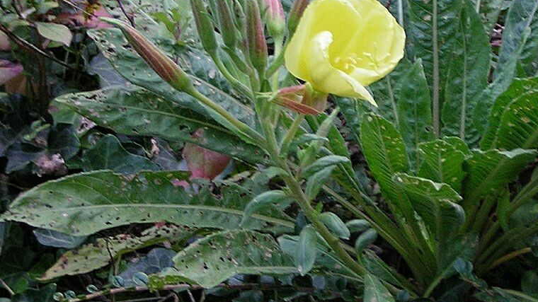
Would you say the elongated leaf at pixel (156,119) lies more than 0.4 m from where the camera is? Yes
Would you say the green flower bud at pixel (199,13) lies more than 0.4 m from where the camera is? Yes
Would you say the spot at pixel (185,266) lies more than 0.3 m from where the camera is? Yes
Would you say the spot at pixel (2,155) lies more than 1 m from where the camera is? No
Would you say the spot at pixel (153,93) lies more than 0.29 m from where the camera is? Yes
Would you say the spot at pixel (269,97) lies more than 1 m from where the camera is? No
